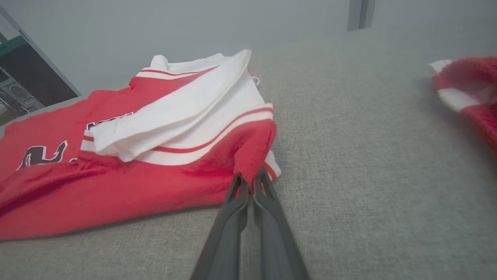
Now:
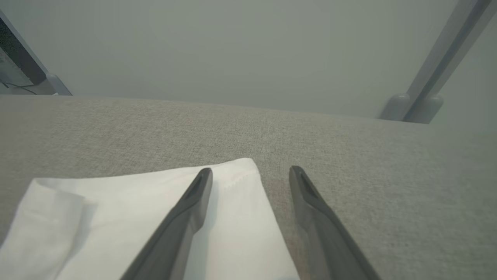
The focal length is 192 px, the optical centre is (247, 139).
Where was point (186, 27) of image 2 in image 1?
[182, 29]
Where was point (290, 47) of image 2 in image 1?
[253, 20]
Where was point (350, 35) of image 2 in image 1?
out of view
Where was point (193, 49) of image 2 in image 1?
[190, 44]
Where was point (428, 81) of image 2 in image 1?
[356, 11]
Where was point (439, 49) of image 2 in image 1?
out of view
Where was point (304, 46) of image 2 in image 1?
[263, 16]
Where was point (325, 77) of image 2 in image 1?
[285, 33]
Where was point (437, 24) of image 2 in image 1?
out of view
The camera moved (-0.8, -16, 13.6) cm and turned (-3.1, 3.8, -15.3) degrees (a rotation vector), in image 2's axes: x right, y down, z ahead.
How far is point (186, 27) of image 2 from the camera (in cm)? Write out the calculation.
Same point in image 1: (182, 29)
Lens distortion: small
Corrected for the turn = (182, 29) rotated by (3.1, -3.8, 15.3) degrees = (200, -4)
Parallax in y = -4 - 27 = -31 px
Pixels from centre = -4 - 139 = -143 px
Depth = (focal length · move down - pixels from centre · move ahead) / parallax = (192 · (-16) - (-143) · 13.6) / (-31) = (-3072 - (-1944.8)) / (-31) = -1127.2 / (-31) = 36.4 cm
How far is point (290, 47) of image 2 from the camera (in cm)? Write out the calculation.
Same point in image 1: (253, 20)
Lens distortion: small
Corrected for the turn = (253, 20) rotated by (3.1, -3.8, 15.3) degrees = (274, 10)
Parallax in y = 10 - 47 = -37 px
Pixels from centre = 10 - 139 = -129 px
Depth = (focal length · move down - pixels from centre · move ahead) / parallax = (192 · (-16) - (-129) · 13.6) / (-37) = (-3072 - (-1754.4)) / (-37) = -1317.6 / (-37) = 35.6 cm
